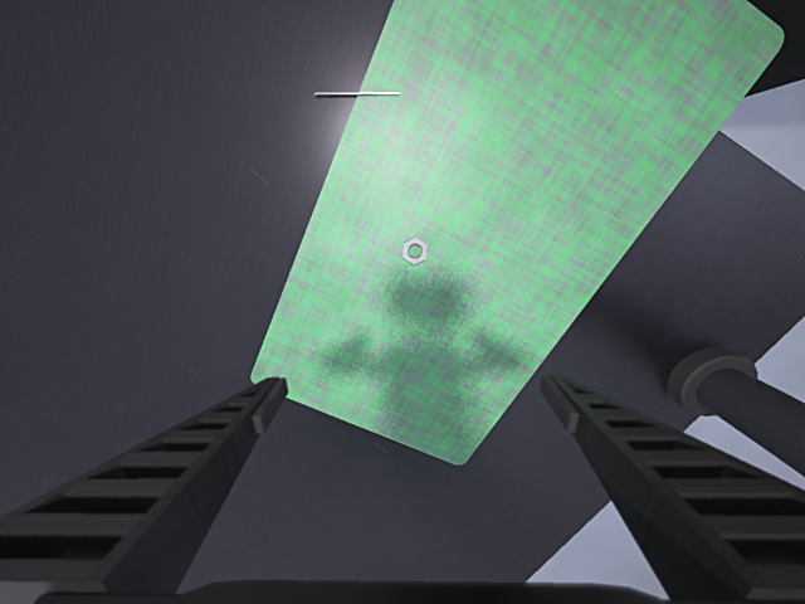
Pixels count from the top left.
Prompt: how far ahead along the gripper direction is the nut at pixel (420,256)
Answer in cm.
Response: Roughly 22.5 centimetres.

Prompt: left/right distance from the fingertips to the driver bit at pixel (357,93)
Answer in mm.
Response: Estimate: 51 millimetres left.

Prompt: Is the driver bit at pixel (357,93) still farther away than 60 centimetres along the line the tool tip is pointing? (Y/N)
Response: N

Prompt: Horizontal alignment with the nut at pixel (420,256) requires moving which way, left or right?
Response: right

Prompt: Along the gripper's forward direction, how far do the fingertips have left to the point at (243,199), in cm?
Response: About 23.9 centimetres, forward only.

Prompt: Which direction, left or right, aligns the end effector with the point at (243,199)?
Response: Left for the point at (243,199).

